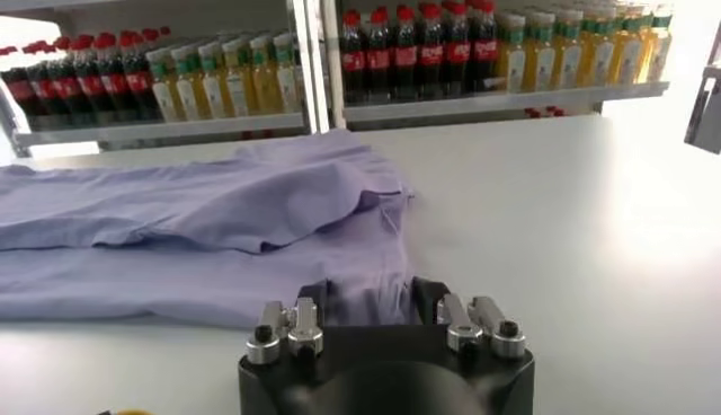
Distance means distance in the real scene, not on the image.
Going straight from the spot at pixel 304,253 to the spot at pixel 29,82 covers 49.7 in.
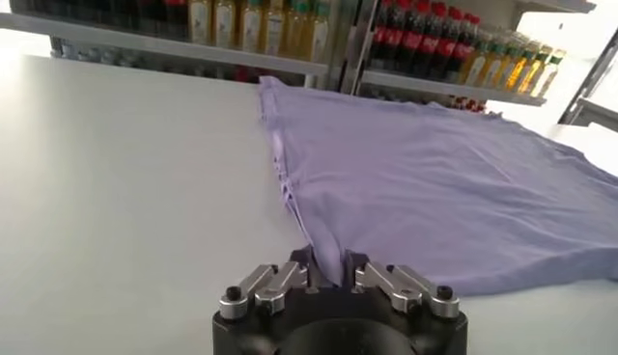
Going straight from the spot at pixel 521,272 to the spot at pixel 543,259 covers 1.2 in.
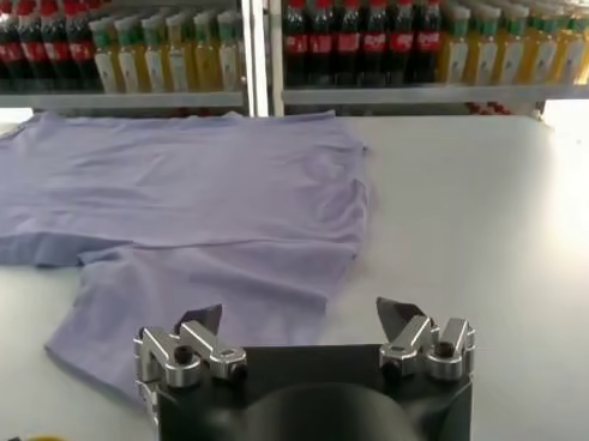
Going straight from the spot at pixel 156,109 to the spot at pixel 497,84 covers 41.1 in.
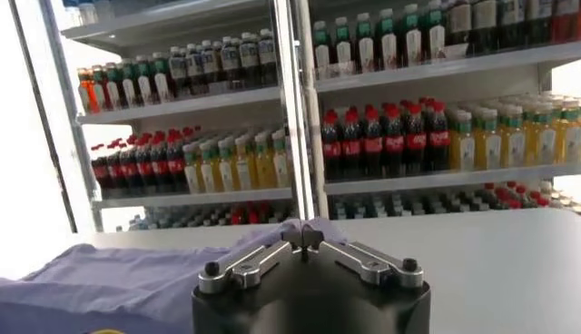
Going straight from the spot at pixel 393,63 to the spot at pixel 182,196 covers 35.5 in.
